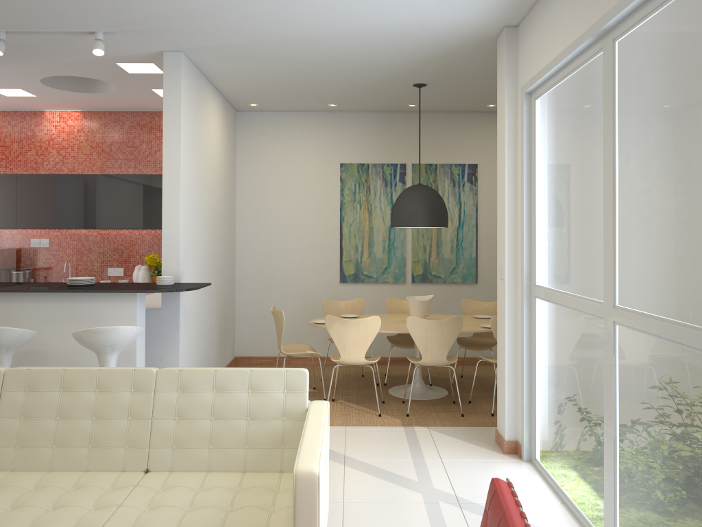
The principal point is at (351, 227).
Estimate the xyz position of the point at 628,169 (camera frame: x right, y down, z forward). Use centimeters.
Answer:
(131, -28, 286)

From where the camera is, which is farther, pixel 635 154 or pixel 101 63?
pixel 101 63

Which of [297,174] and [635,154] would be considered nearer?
[635,154]

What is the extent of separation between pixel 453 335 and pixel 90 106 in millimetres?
5180

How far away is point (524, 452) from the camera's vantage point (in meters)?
4.35

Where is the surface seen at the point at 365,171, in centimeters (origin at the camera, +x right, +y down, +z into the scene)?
(18, -71, 765)

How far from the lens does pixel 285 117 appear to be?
768cm

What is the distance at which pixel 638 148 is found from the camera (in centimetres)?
277

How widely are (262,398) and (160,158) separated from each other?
17.3 feet

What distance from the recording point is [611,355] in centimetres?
302

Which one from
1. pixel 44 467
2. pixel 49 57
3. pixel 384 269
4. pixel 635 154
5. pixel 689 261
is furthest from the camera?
pixel 384 269

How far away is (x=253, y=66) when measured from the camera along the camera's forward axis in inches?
224

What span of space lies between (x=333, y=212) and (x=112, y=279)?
2.92m

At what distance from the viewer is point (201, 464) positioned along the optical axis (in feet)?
9.82

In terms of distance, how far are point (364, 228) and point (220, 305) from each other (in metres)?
2.03

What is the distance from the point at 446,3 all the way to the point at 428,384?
13.5 ft

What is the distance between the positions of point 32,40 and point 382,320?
4.13 m

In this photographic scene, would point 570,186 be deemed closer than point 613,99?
No

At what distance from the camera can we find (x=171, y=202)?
518cm

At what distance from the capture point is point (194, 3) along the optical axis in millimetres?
4147

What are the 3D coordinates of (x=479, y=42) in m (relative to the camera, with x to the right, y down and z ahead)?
(1.05, -1.51, 4.96)

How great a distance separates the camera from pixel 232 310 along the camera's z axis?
24.4 feet

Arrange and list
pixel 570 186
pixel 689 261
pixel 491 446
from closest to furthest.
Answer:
pixel 689 261
pixel 570 186
pixel 491 446
